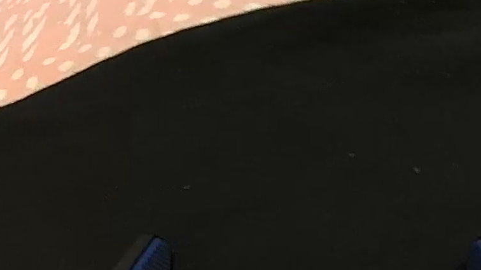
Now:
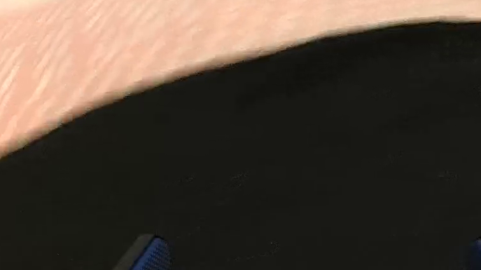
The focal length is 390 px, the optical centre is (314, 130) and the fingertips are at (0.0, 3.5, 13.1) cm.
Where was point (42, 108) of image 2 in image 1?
[67, 64]
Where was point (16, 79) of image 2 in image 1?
[39, 37]
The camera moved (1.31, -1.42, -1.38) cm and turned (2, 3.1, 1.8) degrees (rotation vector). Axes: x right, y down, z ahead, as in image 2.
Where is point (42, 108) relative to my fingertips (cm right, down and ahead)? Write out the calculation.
Same point in image 1: (67, 64)
Lens distortion: too large to triangulate
Depth: about 19.8 cm
Right of the camera: about -16.9 cm
Down from the camera: about -1.3 cm
Offset = (right, down, depth) - fingertips = (-16.9, -1.3, 19.8) - (0.0, 3.5, 13.1) = (-16.9, -4.8, 6.7) cm
Is that point where the fingertips would close? no
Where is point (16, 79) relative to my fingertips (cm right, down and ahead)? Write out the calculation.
Same point in image 1: (39, 37)
Lens distortion: too large to triangulate
Depth: about 21.4 cm
Right of the camera: about -21.1 cm
Down from the camera: about -3.6 cm
Offset = (right, down, depth) - fingertips = (-21.1, -3.6, 21.4) - (0.0, 3.5, 13.1) = (-21.1, -7.1, 8.3) cm
Is that point where the fingertips would close? no
